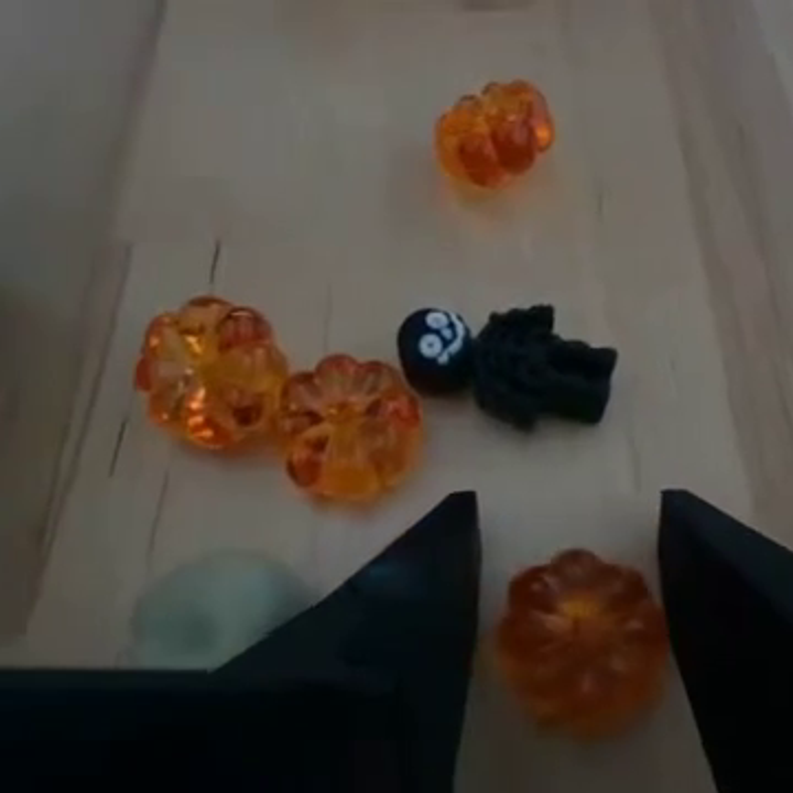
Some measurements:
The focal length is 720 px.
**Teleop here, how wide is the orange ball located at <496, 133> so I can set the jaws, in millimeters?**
~22 mm

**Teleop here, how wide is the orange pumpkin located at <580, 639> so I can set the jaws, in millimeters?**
~24 mm

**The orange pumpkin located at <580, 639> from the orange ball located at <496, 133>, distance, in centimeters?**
~9.0 cm

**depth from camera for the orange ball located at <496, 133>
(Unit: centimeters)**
~13.3 cm

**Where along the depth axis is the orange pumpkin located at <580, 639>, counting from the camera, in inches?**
~3.7 in

